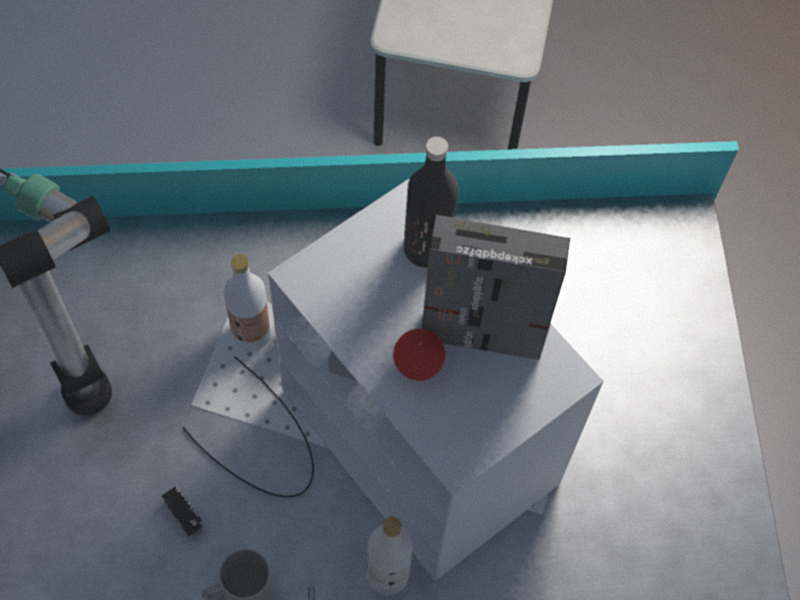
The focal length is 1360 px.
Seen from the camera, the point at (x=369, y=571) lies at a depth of two hundred thirty-eight centimetres.
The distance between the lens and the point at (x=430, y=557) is two hundred forty-seven centimetres.
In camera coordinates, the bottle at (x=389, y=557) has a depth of two hundred twenty-six centimetres.
